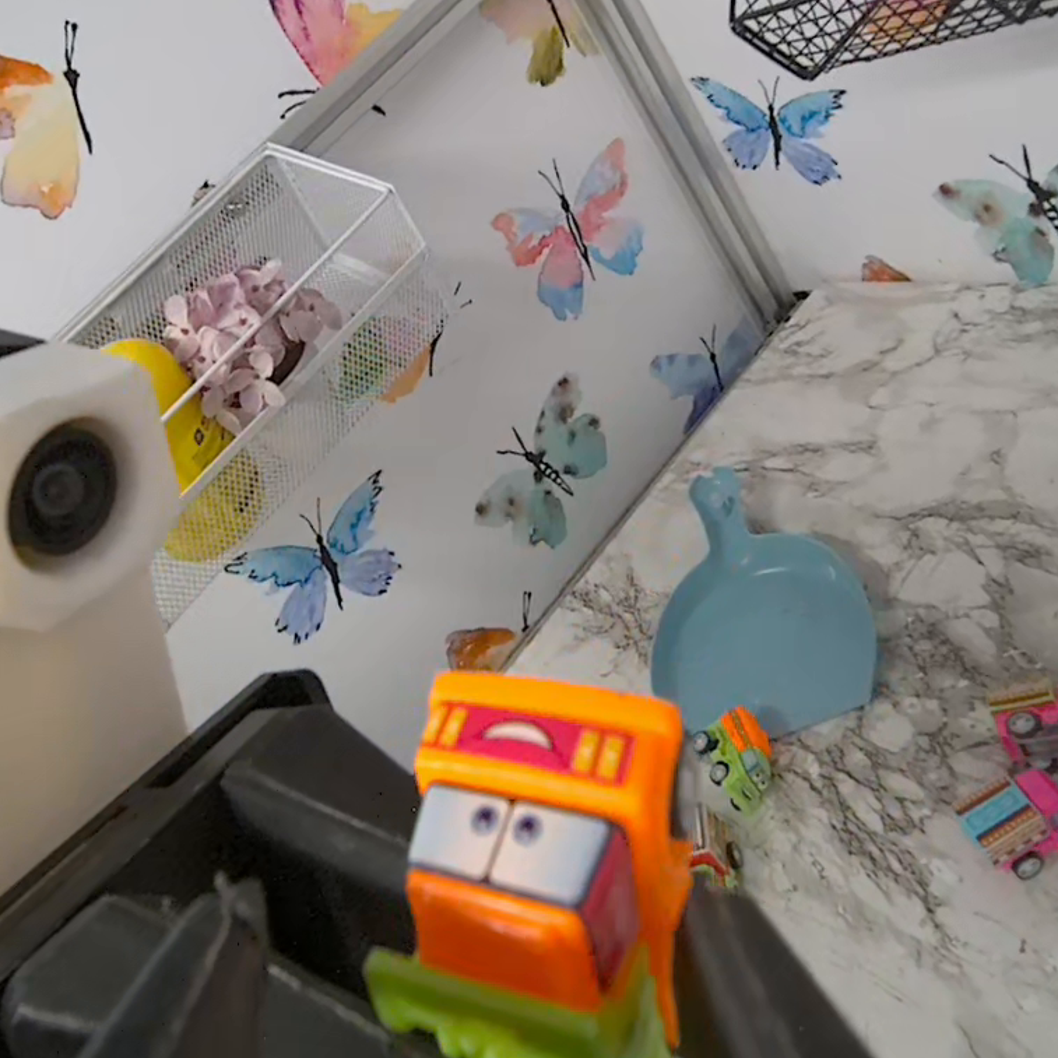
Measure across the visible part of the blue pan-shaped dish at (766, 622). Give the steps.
Actual span ~ 13.4 cm
Opposite edges: (675, 591), (877, 638)
Span in the image = sqrt((877 - 675)**2 + (638 - 591)**2) = 207 px
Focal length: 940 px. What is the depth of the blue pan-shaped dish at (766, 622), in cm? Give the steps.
Distance = focal length * actual span / span in the image = 940 * 13.4 / 207 = 60.9 cm
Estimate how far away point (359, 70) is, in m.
0.68
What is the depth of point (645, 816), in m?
0.09
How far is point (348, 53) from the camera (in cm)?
71.3
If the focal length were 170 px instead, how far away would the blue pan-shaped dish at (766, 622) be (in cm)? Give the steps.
Distance = focal length * actual span / span in the image = 170 * 13.4 / 207 = 11.0 cm
